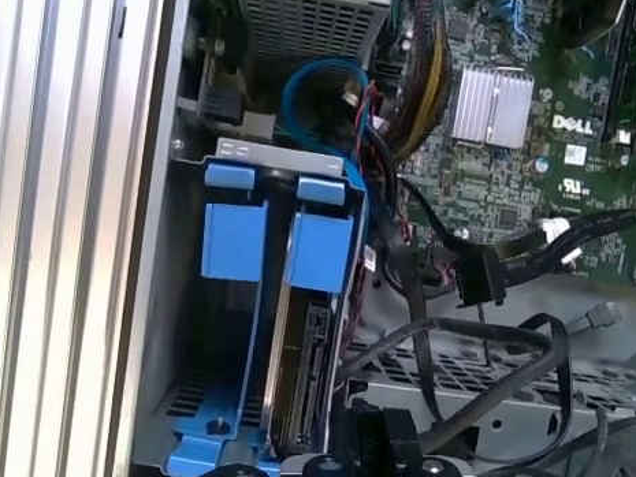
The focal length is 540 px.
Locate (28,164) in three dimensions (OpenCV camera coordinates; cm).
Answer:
(-17.9, -4.6, 33.7)

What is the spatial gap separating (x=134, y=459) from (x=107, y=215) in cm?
19.2

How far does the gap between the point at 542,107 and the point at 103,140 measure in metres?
0.27

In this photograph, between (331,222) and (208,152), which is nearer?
(331,222)

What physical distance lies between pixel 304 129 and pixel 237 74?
0.05m

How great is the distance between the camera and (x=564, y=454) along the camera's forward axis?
244 mm

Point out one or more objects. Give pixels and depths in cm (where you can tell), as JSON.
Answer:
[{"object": "loose black connector", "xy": [475, 274], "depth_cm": 14.6}, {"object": "disk", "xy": [304, 368], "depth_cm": 19.8}, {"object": "black wire", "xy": [423, 357]}]

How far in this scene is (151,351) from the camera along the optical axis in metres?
0.21

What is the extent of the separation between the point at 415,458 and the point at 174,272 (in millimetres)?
131

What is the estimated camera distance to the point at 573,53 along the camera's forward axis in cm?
32.7

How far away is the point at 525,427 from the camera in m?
0.26

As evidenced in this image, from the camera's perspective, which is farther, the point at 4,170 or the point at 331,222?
the point at 4,170

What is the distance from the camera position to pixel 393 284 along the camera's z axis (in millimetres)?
330

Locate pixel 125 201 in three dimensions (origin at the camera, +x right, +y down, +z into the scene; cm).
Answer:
(-12.1, -2.3, 34.3)

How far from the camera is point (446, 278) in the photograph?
0.32m

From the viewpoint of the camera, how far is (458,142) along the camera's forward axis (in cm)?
32.2

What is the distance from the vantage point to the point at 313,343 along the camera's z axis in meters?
0.20

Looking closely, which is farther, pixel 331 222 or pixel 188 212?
pixel 188 212
